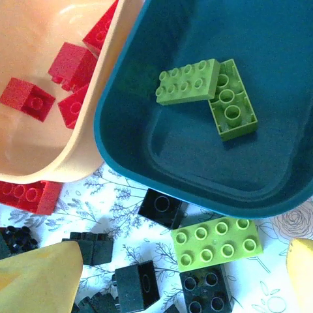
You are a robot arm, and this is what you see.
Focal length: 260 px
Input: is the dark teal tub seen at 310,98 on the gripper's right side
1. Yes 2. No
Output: 1. Yes
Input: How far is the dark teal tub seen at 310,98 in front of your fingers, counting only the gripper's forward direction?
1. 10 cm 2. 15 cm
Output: 2. 15 cm
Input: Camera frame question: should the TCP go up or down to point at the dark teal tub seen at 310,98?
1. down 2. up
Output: 2. up
